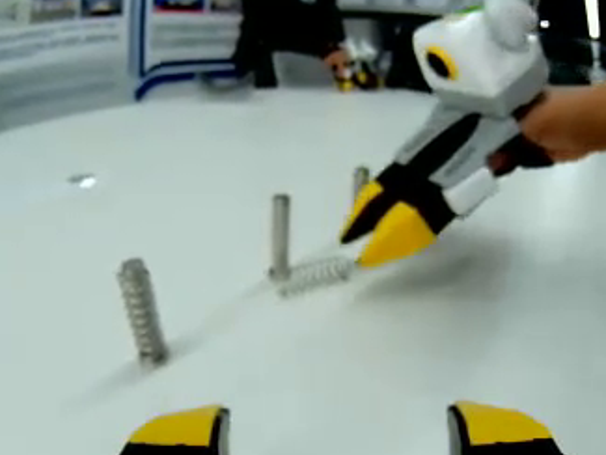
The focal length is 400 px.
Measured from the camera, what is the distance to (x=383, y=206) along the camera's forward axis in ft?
0.88

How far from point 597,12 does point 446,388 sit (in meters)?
6.09

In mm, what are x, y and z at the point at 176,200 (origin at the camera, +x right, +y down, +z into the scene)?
(-129, -27, 387)

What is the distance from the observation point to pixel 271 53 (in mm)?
1428

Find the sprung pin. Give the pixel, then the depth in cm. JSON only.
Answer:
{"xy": [144, 312], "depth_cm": 17.4}

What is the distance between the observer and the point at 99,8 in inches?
66.54

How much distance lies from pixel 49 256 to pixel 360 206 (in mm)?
250

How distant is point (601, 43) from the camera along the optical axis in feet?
13.53

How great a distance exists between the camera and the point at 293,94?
1267 mm

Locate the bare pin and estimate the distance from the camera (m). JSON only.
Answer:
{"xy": [280, 234], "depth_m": 0.255}

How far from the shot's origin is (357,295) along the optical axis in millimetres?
254

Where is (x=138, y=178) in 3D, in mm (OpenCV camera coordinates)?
(-198, -58, 445)

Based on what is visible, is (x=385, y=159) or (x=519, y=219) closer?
(x=519, y=219)

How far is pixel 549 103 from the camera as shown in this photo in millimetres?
219

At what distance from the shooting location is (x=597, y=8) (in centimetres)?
365.4

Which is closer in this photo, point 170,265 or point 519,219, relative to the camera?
point 170,265

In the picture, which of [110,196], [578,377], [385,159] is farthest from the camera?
[385,159]

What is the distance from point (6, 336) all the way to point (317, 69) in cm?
149.2

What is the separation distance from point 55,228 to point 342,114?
726 mm
